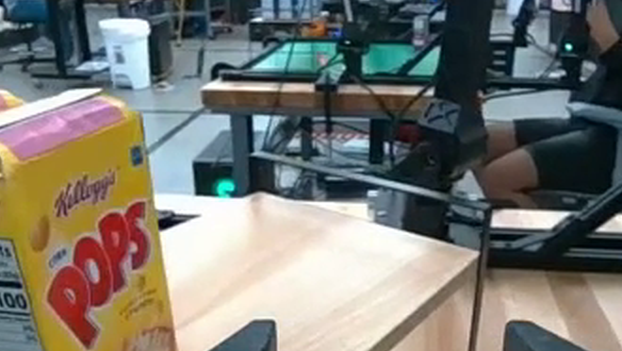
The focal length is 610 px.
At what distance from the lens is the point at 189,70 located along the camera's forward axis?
6002 mm

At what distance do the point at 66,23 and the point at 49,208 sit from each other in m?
5.954

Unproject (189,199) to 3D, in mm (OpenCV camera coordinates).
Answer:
(-173, 35, 888)

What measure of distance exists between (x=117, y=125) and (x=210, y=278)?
0.166 metres

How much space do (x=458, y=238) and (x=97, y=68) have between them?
5629 mm

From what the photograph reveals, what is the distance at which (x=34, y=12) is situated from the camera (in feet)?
17.186

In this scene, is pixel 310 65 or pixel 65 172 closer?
pixel 65 172

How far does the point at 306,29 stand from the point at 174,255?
69.50 inches

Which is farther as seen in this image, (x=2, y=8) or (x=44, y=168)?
(x=2, y=8)

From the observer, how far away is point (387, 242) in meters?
0.409

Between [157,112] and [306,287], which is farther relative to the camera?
[157,112]

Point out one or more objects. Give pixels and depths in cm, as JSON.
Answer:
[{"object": "yellow box", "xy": [38, 278], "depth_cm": 18.4}]

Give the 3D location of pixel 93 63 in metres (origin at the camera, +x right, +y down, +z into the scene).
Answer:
(-2.002, -1.018, 5.893)

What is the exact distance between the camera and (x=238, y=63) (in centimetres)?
205.6

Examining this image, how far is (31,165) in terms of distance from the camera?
0.182 meters

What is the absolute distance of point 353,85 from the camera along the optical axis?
177.4cm

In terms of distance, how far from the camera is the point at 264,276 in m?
0.369

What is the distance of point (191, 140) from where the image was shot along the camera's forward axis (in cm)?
416.5
